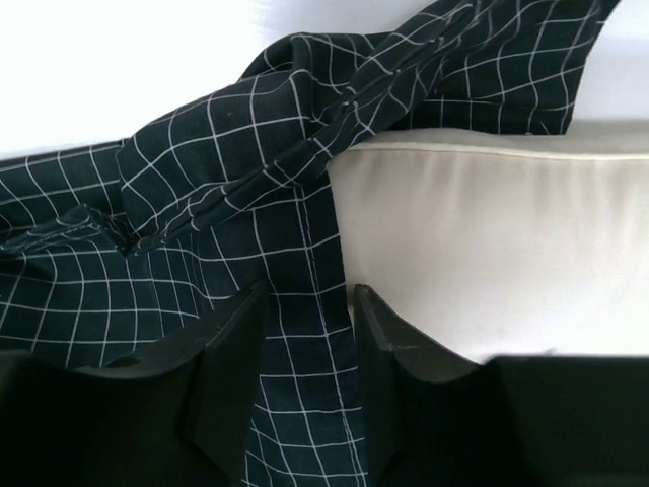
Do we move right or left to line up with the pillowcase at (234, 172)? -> left
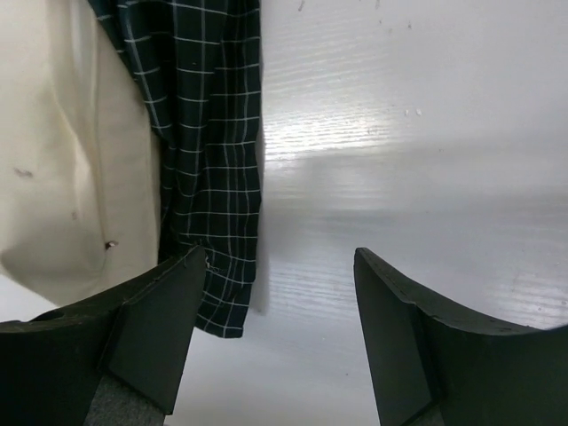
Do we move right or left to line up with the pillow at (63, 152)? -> left
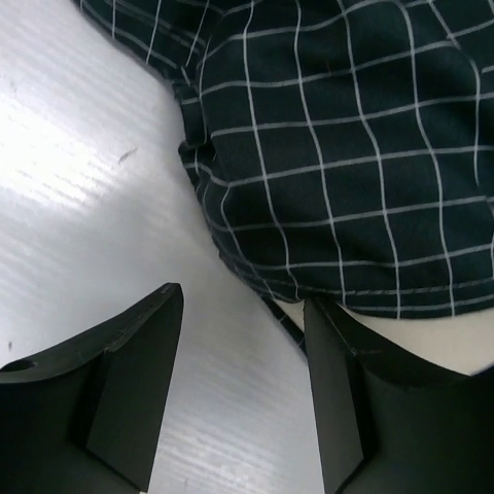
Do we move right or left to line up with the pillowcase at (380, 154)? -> right
